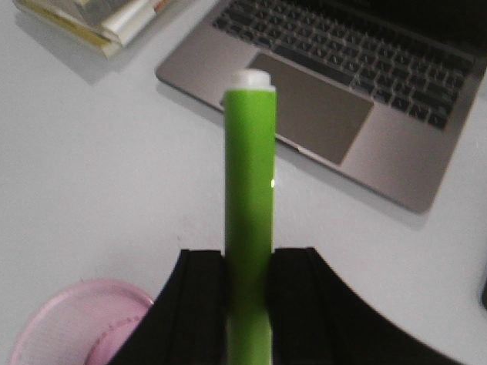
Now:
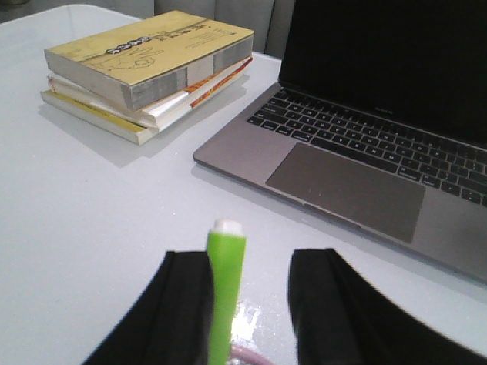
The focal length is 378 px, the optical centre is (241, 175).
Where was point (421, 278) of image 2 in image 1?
[340, 193]
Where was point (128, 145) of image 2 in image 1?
[97, 59]
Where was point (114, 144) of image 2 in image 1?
[84, 58]
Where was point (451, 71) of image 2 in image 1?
out of view
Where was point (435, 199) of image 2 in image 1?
[379, 118]
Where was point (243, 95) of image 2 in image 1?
out of view
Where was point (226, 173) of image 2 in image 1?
[185, 91]
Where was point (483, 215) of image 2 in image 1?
[420, 132]
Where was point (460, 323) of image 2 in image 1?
[360, 232]
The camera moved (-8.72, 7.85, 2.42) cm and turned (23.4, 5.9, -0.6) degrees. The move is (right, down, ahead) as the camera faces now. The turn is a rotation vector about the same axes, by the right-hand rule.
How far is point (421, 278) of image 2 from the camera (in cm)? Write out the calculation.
Same point in image 1: (340, 193)
Lens distortion: small
Without the rotation = (340, 193) rotated by (-23.4, -5.9, 0.6) degrees = (306, 359)
Shift in x = 306 - 421 = -115 px
Pixels from centre = 306 - 241 = 65 px
Depth = (focal length * move right - pixels from centre * move ahead) / shift = (378 * (-8.72) - 65 * 2.42) / (-115) = (-3296.16 - 157.3) / (-115) = -3453.46 / (-115) = 30.0 cm
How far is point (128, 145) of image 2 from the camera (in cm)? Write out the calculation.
Same point in image 1: (97, 59)
Lens distortion: small
Without the rotation = (97, 59) rotated by (-23.4, -5.9, 0.6) degrees = (57, 214)
Shift in x = 57 - 128 = -71 px
Pixels from centre = 57 - 241 = -184 px
Depth = (focal length * move right - pixels from centre * move ahead) / shift = (378 * (-8.72) - (-184) * 2.42) / (-71) = (-3296.16 - (-445.28)) / (-71) = -2850.88 / (-71) = 40.2 cm
